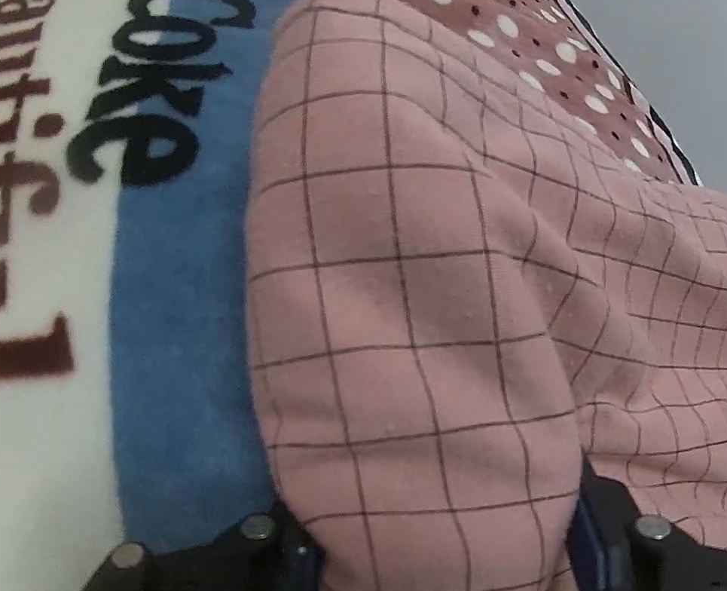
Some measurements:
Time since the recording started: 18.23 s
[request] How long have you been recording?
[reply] I've been recording for 18.23 s.
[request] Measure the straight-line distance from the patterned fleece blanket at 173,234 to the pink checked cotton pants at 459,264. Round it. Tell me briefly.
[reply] 9 cm or so.
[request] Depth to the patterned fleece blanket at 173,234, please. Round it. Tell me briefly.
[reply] Somewhere near 13 cm.
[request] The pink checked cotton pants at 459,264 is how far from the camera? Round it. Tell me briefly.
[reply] It's roughly 9 cm from the lens.
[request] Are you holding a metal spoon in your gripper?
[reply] No, there's no spoon.
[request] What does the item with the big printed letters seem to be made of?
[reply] Soft, fleecy fabric
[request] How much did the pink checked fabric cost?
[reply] I can't tell its price from the photo.
